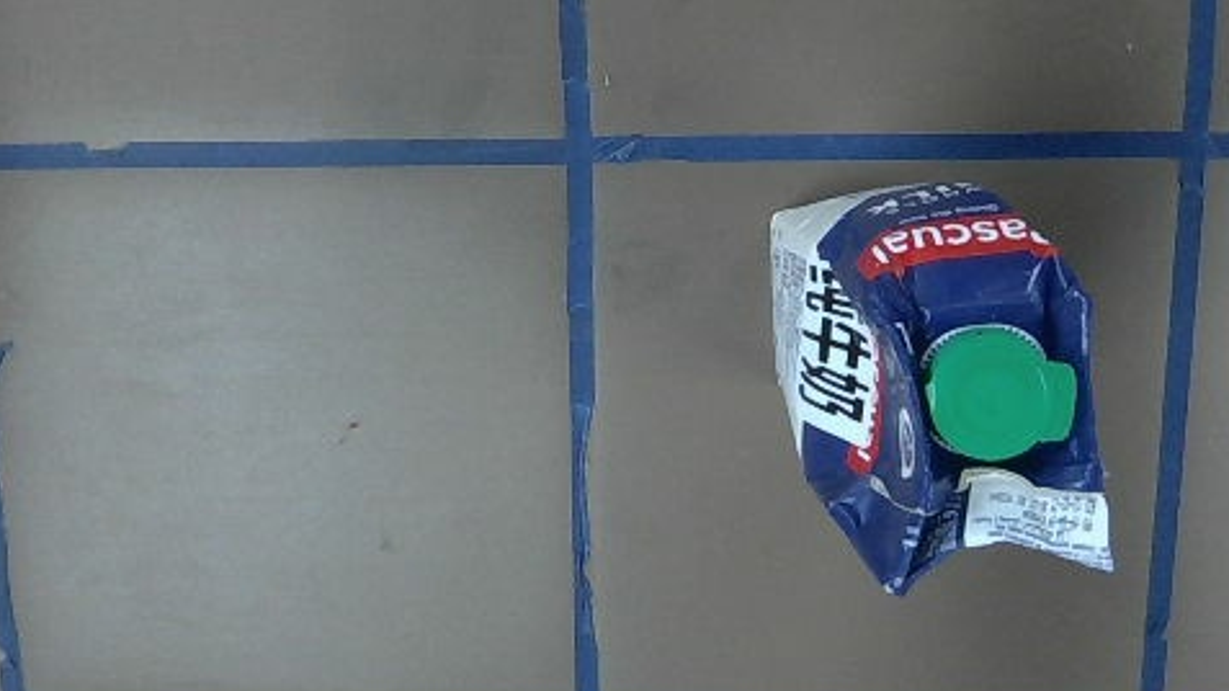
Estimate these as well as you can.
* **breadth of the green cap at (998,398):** 4 cm
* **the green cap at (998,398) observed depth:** 28 cm
